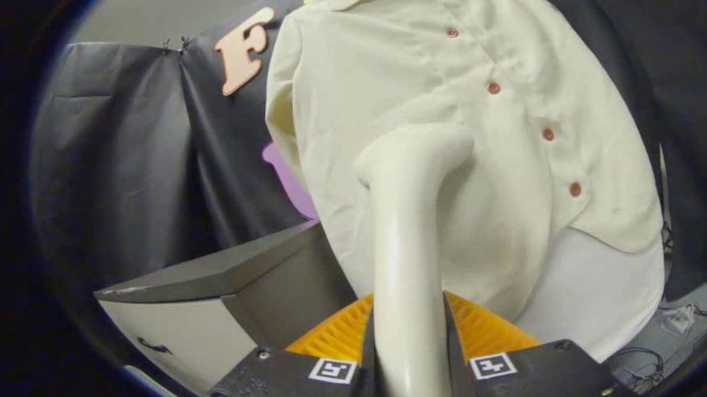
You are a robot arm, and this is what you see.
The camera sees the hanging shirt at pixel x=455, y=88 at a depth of 0.228 m.
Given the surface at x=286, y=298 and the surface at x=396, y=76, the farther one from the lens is the surface at x=396, y=76.
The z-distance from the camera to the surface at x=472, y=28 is 0.223 m.
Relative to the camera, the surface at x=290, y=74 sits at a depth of 0.278 m.
